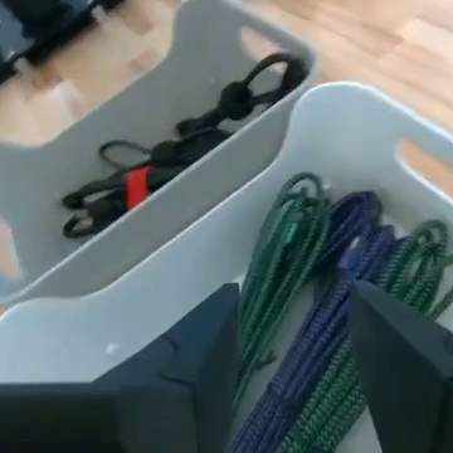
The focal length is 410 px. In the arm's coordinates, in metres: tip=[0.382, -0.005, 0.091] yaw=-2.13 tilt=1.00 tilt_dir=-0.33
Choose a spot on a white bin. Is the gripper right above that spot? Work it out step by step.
White bin: at (16, 178)
Where the gripper would land: (347, 375)
Gap right in the image ≈ -0.194 m
Gap up in the image ≈ 0.132 m
Image right, in the arm's axes = (cos(yaw), sin(yaw)) = (cos(-2.13), sin(-2.13)) = (-0.531, -0.848)
Image up, in the arm's axes = (-sin(yaw), cos(yaw)) = (0.848, -0.531)
Move = gap right · image right + gap up · image up = -0.194 · (-0.531, -0.848) + 0.132 · (0.848, -0.531) = (0.215, 0.094) m
New position = tip + move = (0.382, -0.005) + (0.215, 0.094) = (0.597, 0.089) m
Distance to move = √(0.215² + 0.094²) = 0.235 m
Lined up (within 0.02 m)? 0.235 ≥ 0.02, so no
